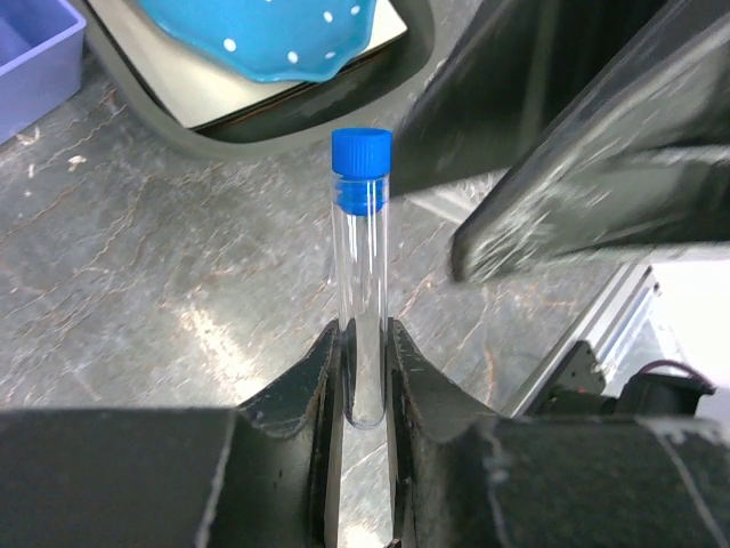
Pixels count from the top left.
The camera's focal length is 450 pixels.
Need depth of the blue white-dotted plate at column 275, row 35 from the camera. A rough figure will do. approximately 0.28 m
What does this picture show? A dark gripper holds a clear, capped tube above a grey marbled surface, with a blue white-dotted item, a purple container and another blurry dark gripper nearby.
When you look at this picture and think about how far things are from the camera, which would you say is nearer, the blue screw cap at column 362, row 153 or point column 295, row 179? the blue screw cap at column 362, row 153
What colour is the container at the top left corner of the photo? The container is purple.
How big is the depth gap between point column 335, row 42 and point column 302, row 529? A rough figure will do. approximately 0.25 m
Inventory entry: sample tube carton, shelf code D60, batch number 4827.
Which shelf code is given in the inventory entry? The shelf code is D60.
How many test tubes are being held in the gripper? Just one
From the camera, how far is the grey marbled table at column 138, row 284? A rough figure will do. approximately 0.27 m
